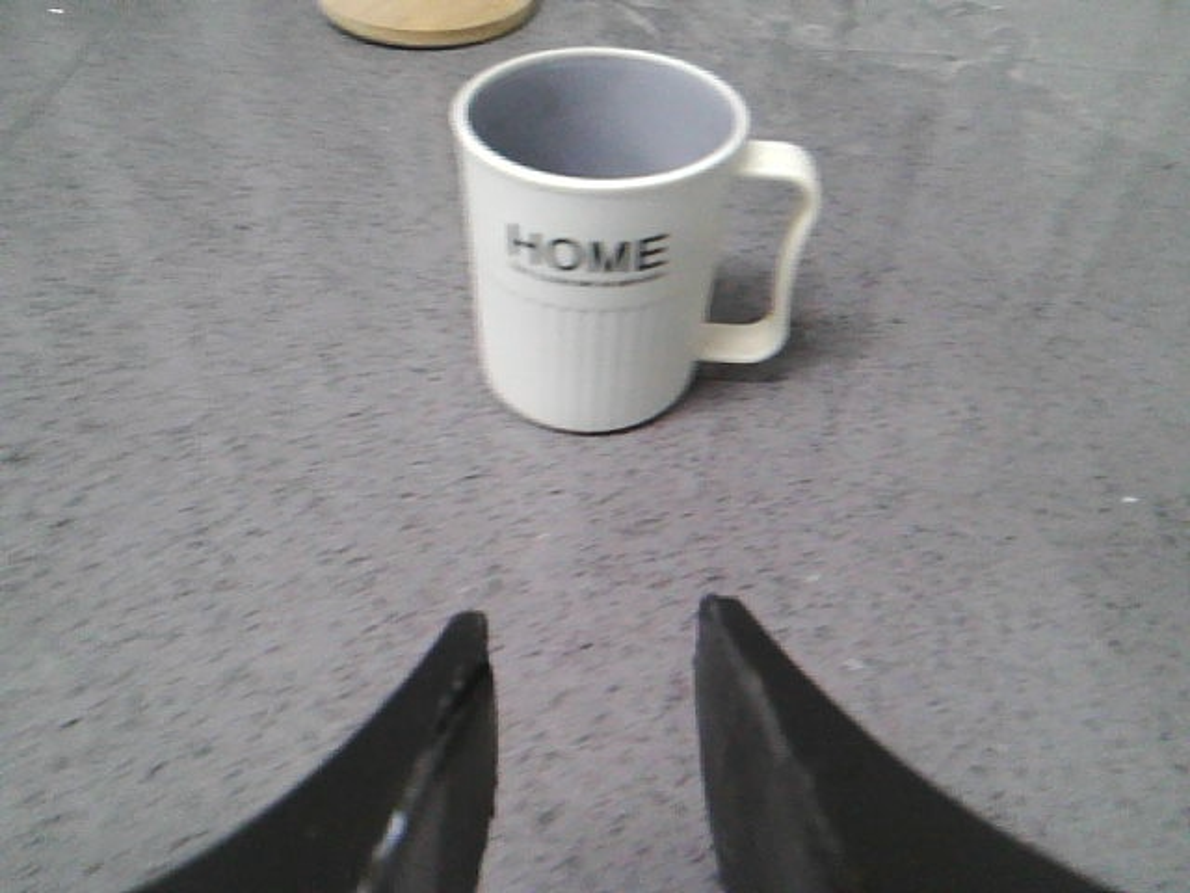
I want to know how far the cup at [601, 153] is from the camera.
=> 30.8 centimetres
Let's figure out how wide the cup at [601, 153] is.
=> 10.4 centimetres
